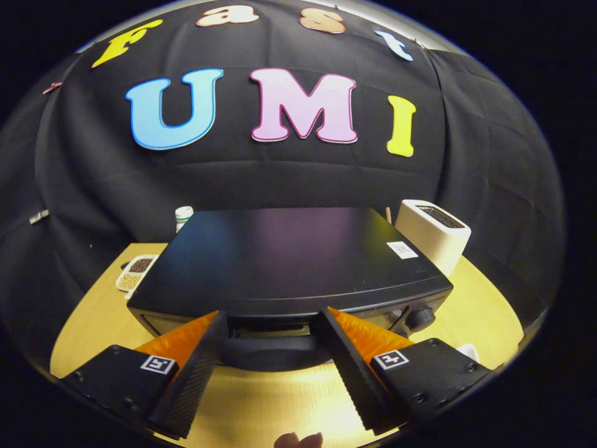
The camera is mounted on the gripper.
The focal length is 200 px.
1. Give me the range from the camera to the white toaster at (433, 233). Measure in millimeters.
about 405 mm
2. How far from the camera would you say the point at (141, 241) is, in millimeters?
about 577 mm
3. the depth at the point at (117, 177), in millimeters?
about 442 mm
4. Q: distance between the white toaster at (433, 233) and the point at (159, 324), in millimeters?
about 531 mm
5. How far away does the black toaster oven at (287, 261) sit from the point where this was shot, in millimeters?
about 206 mm
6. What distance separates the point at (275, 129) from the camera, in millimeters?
about 557 mm
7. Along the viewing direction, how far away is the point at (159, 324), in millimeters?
about 136 mm
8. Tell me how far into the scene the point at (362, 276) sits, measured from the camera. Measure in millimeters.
about 189 mm
